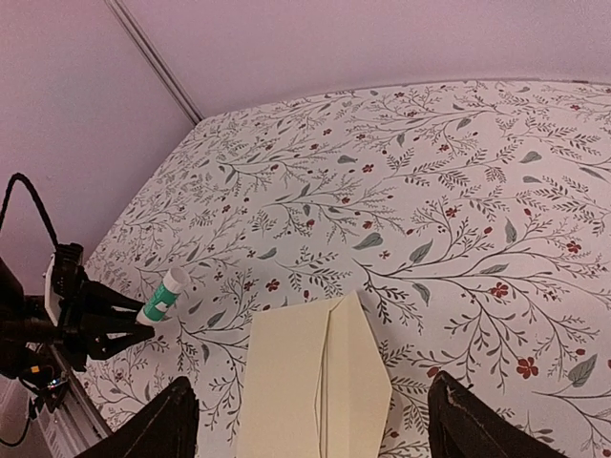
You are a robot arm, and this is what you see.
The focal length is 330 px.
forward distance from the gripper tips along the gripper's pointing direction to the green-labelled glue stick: 17.0 centimetres
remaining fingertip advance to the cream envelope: 11.5 centimetres
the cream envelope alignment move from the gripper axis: right by 0.9 centimetres, down by 16.1 centimetres
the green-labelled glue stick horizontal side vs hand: left
